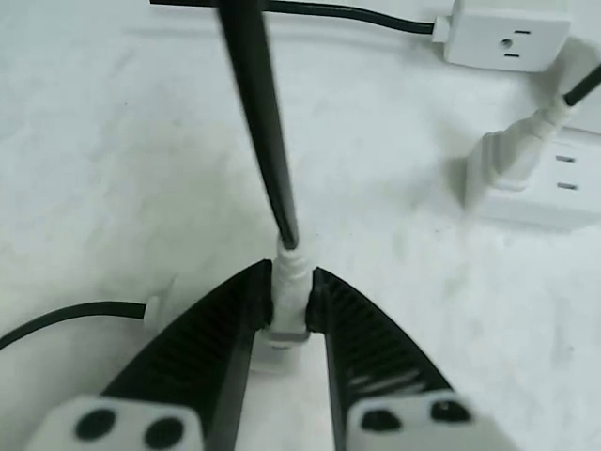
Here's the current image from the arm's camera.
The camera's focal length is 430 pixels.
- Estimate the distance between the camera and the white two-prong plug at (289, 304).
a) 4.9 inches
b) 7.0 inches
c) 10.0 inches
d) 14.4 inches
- a
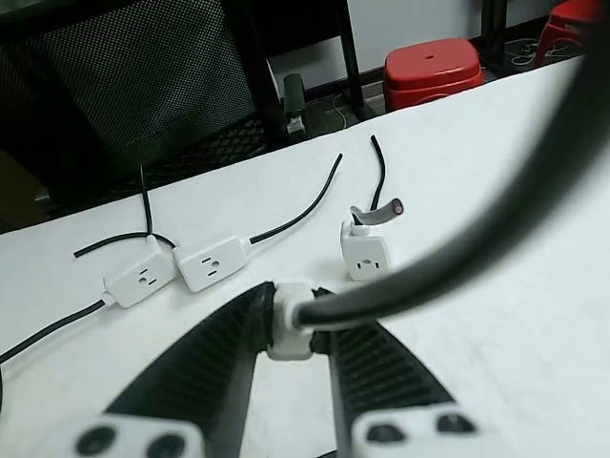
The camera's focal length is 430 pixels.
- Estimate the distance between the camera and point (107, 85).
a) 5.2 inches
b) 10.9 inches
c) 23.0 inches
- c
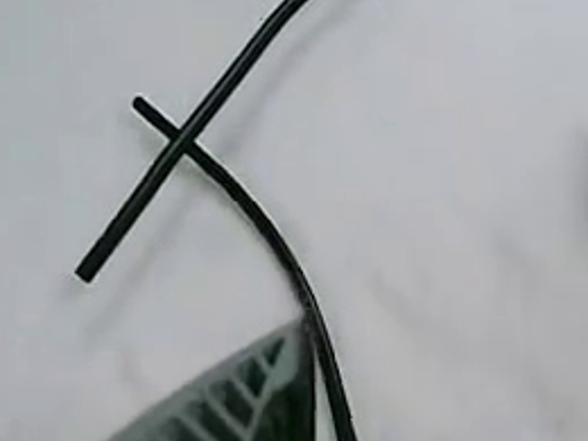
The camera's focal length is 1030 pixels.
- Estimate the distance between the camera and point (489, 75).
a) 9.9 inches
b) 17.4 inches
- a
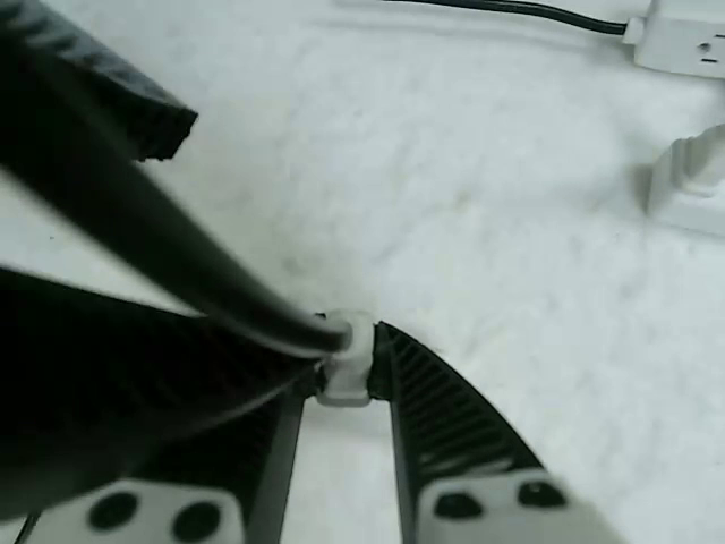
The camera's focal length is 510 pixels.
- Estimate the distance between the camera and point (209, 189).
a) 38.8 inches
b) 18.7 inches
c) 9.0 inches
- c
